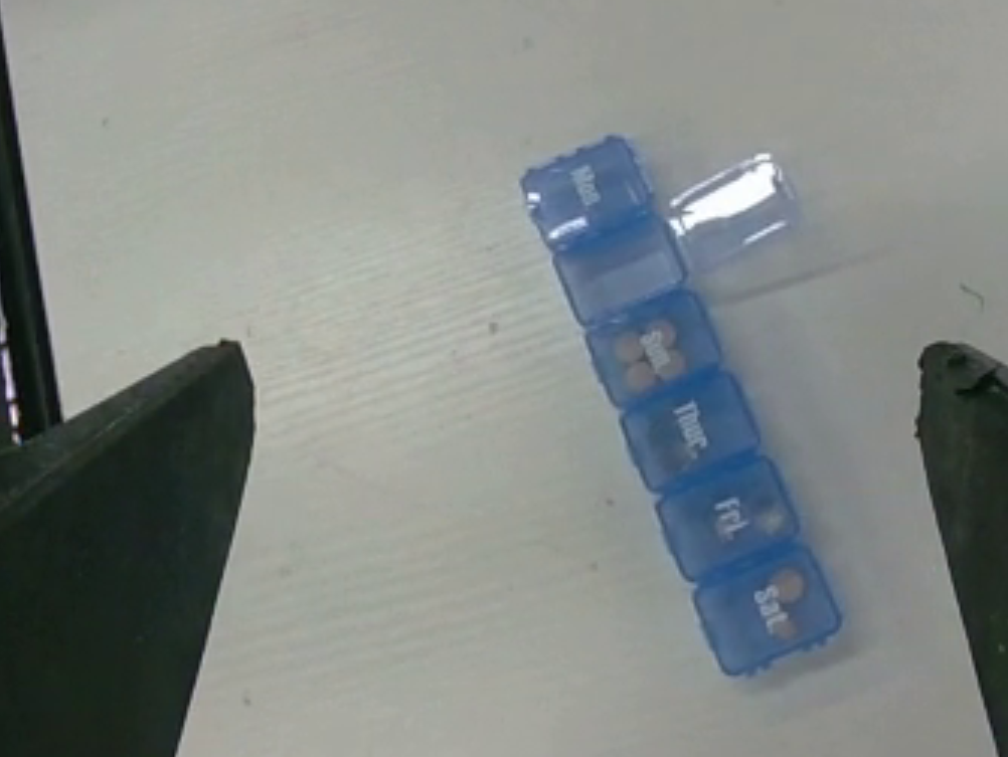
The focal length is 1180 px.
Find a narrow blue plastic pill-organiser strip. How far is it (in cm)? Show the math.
Location: (728, 517)
Opposite edges: (566, 155), (787, 654)
Size in the image = √((787 − 566)² + (654 − 155)²) = 546 px
True size ≈ 16.8 cm
Distance from the camera = focal length × true size ÷ size in the image = 1180 × 16.8 ÷ 546 = 36.3 cm
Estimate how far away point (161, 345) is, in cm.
40.4
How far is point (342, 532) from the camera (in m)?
0.381
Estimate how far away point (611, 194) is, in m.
0.382
